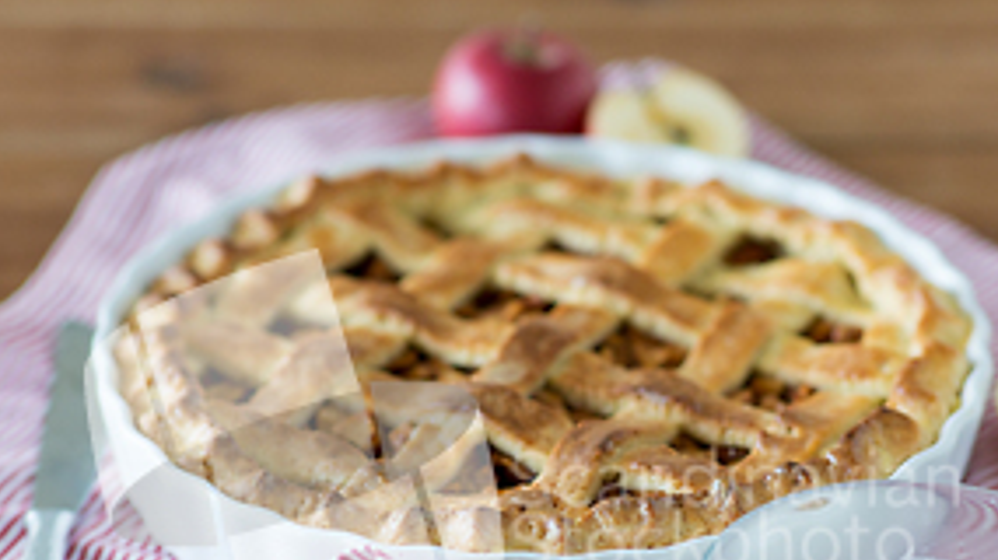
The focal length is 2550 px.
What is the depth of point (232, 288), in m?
0.886
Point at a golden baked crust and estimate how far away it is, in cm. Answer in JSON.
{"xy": [551, 355], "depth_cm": 84.6}
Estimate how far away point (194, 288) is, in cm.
88.5
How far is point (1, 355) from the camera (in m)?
0.939
